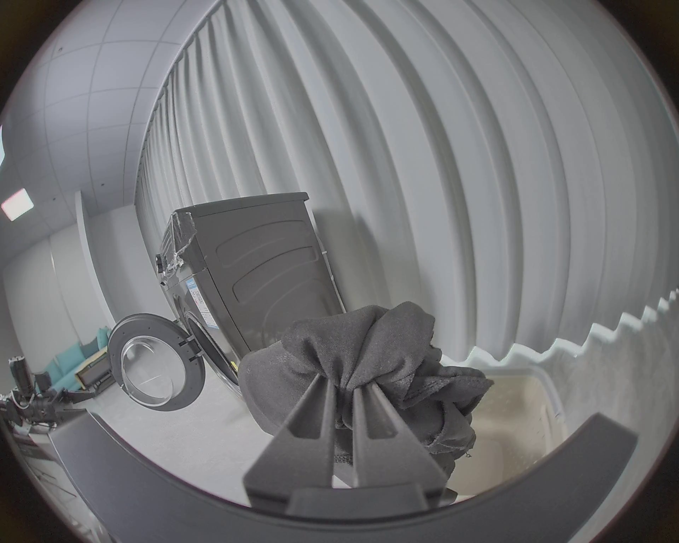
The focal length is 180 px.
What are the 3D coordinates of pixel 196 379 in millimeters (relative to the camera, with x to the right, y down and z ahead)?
(-619, 469, 587)

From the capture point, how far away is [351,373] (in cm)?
7.4

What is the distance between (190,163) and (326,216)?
3.972 ft

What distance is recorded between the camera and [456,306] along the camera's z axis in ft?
1.996

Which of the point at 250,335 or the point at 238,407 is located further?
the point at 238,407

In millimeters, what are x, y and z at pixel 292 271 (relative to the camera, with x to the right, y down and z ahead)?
(-131, 1, 496)

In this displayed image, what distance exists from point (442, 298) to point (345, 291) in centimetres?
39.9

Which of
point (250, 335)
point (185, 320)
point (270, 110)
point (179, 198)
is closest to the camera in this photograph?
point (250, 335)

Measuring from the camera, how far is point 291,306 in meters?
0.471

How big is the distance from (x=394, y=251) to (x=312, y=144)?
543 millimetres

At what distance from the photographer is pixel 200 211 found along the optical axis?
0.302 metres

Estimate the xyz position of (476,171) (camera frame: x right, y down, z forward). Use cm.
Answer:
(41.9, -30.6, 44.1)

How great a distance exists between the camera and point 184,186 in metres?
1.082

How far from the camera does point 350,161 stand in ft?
1.919

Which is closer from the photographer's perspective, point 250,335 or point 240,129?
point 250,335

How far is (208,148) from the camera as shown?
0.871 m

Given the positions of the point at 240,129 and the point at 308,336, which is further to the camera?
the point at 240,129

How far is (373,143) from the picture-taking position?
0.571m

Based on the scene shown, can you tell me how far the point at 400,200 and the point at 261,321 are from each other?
601 mm

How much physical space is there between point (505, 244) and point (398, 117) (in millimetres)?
537

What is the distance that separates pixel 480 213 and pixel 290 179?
78.3 cm

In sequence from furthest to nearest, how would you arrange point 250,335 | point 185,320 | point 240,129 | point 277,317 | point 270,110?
point 240,129
point 270,110
point 185,320
point 277,317
point 250,335

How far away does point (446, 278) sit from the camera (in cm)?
60.8
